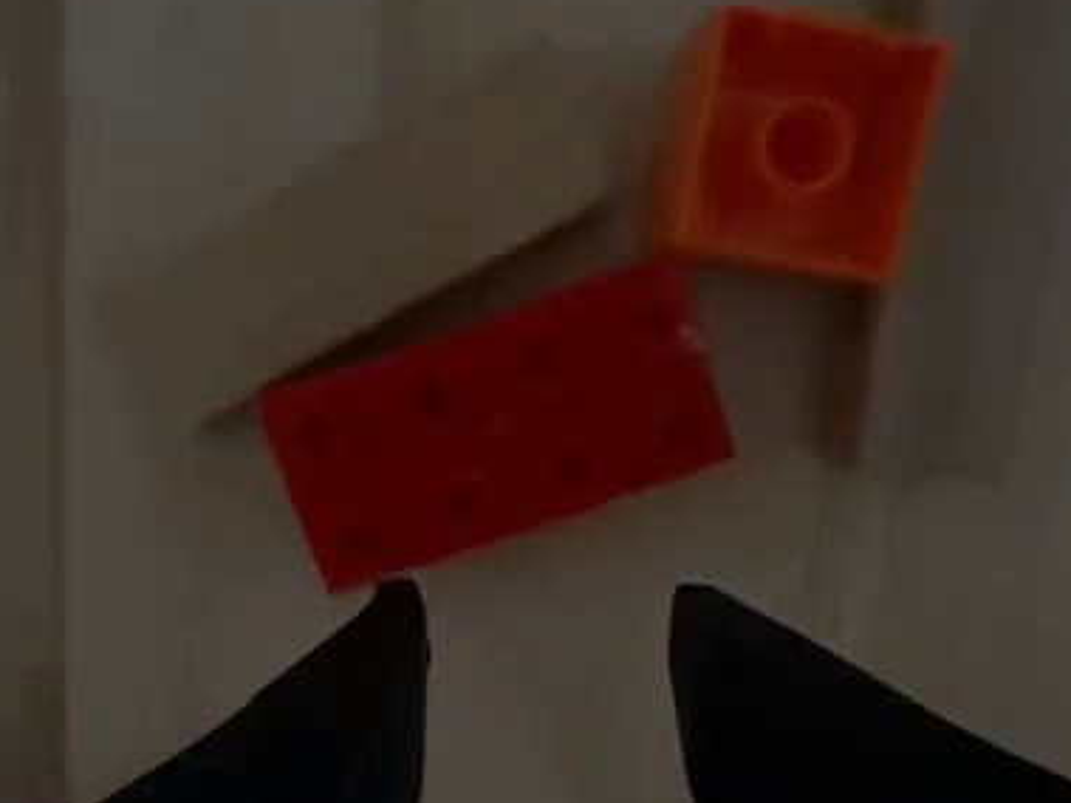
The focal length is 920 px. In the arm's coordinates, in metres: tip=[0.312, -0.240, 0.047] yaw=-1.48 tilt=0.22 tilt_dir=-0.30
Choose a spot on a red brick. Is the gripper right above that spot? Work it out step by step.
Red brick: at (495, 462)
Spot straight below the gripper: (516, 551)
Gap right in the picture ≈ -0.006 m
Gap up in the picture ≈ 0.019 m
Picture right, in the arm's axes = (cos(yaw), sin(yaw)) = (cos(-1.48), sin(-1.48)) = (0.091, -0.996)
Picture up, in the arm's axes = (-sin(yaw), cos(yaw)) = (0.996, 0.091)
Move = gap right × picture right + gap up × picture up = -0.006 × (0.091, -0.996) + 0.019 × (0.996, 0.091) = (0.018, 0.008) m
Target = tip + move = (0.312, -0.240) + (0.018, 0.008) = (0.330, -0.232) m
Distance to move = √(0.018² + 0.008²) = 0.01970 m
Lined up (within 0.02 m)? 0.01970 < 0.02, so yes
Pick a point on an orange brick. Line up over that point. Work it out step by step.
Orange brick: at (806, 145)
Spot straight below the gripper: (516, 551)
Gap right in the picture ≈ 0.036 m
Gap up in the picture ≈ 0.061 m
Picture right, in the arm's axes = (cos(yaw), sin(yaw)) = (cos(-1.48), sin(-1.48)) = (0.091, -0.996)
Picture up, in the arm's axes = (-sin(yaw), cos(yaw)) = (0.996, 0.091)
Move = gap right × picture right + gap up × picture up = 0.036 × (0.091, -0.996) + 0.061 × (0.996, 0.091) = (0.064, -0.030) m
Target = tip + move = (0.312, -0.240) + (0.064, -0.030) = (0.376, -0.270) m
Distance to move = √(0.064² + (-0.030)²) = 0.071 m
Lined up before the move (within 0.02 m)? 0.071 ≥ 0.02, so no
